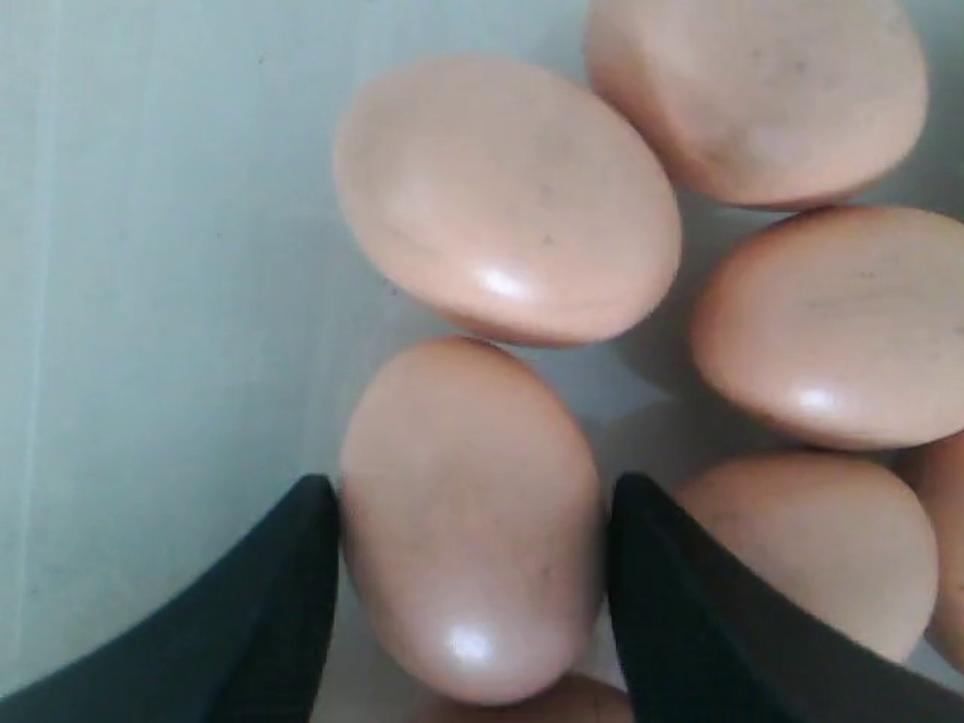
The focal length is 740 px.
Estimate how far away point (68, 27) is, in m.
0.133
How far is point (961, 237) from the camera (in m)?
0.118
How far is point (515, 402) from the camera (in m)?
0.109
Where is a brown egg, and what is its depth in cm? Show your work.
Location: (500, 192)
Opposite edges: (349, 110), (668, 287)
Apparent size = sqrt((668 - 349)**2 + (287 - 110)**2) = 365 px
Real size ~ 5.6 cm
Depth = focal length * real size / apparent size = 740 * 5.6 / 365 = 11.4 cm
